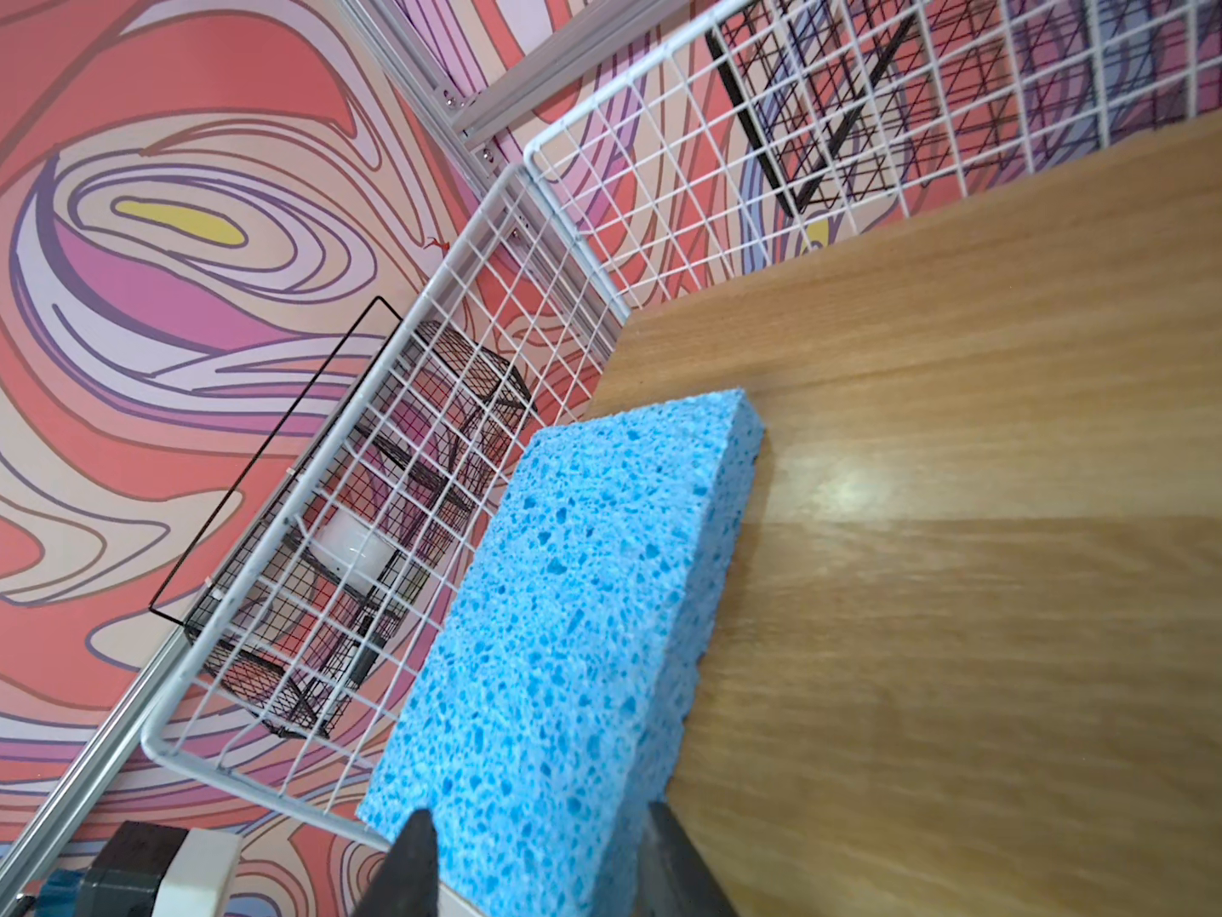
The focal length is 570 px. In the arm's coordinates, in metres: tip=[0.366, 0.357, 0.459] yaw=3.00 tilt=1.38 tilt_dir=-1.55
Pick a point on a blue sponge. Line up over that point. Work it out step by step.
Blue sponge: at (536, 742)
Spot straight below the gripper: (574, 862)
Error right in the image ≈ -0.007 m
Error up in the image ≈ 0.023 m
Image right, in the arm's axes = (cos(yaw), sin(yaw)) = (cos(3.00), sin(3.00)) = (-0.990, 0.141)
Image up, in the arm's axes = (-sin(yaw), cos(yaw)) = (-0.141, -0.990)
Move = error right × image right + error up × image up = -0.007 × (-0.990, 0.141) + 0.023 × (-0.141, -0.990) = (0.004, -0.024) m
New position = tip + move = (0.366, 0.357) + (0.004, -0.024) = (0.370, 0.333) m
Length of the move = √(0.004² + (-0.024)²) = 0.024 m
Lined up before moving (within 0.02 m)? 0.024 ≥ 0.02, so no
